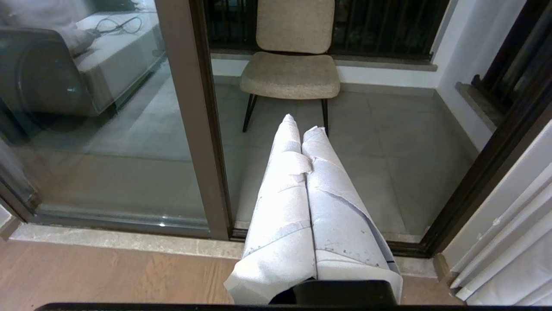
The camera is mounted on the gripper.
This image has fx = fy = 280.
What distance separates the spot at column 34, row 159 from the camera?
41.9 inches.
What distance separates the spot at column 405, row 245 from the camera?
52.5 inches.
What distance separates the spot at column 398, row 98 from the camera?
91.2 inches.
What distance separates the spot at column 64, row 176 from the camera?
44.1 inches.
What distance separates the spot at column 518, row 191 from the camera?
31.6 inches.
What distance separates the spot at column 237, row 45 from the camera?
94.2 inches.
